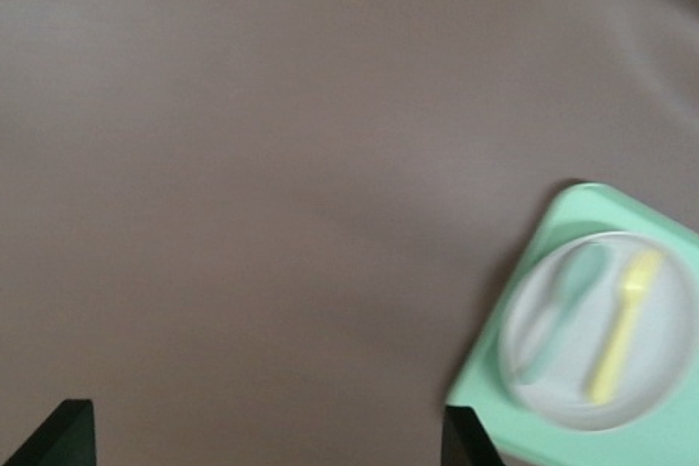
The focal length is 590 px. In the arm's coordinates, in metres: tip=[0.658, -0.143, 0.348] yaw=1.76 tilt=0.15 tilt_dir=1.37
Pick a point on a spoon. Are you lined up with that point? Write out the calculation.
Spoon: pixel (580, 270)
Going straight down, the gripper lands at: (239, 231)
Error right in the picture ≈ 0.303 m
Error up in the picture ≈ -0.045 m
Picture right, in the arm's axes = (cos(yaw), sin(yaw)) = (cos(1.76), sin(1.76)) = (-0.188, 0.982)
Picture up, in the arm's axes = (-sin(yaw), cos(yaw)) = (-0.982, -0.188)
Move = error right * picture right + error up * picture up = 0.303 * (-0.188, 0.982) + (-0.045) * (-0.982, -0.188) = (-0.013, 0.306) m
New position = tip + move = (0.658, -0.143) + (-0.013, 0.306) = (0.645, 0.163) m
Distance to move = sqrt((-0.013)^2 + 0.306^2) = 0.306 m
Lined up (within 0.02 m)? 0.306 >= 0.02, so no
